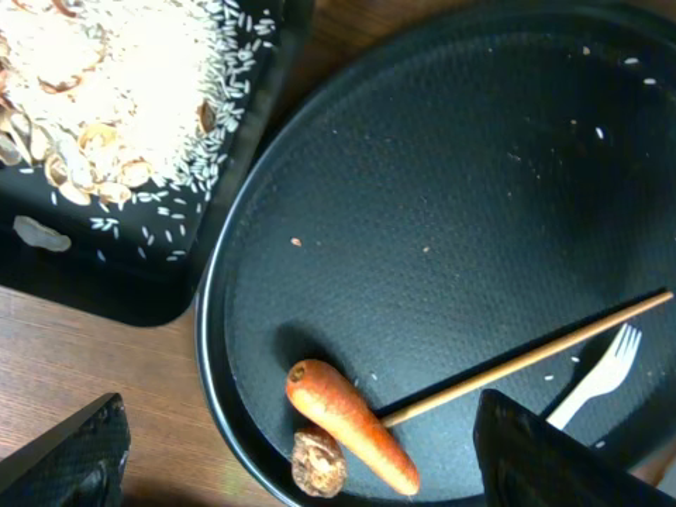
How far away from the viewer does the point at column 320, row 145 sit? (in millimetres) 242 mm.
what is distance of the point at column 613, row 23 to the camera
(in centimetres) 24.2 cm.
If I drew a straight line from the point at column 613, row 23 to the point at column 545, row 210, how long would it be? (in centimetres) 10.1 cm.
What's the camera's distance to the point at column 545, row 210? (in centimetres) 28.1 cm.
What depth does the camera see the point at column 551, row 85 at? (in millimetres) 255 mm.
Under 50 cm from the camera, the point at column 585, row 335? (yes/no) Yes.
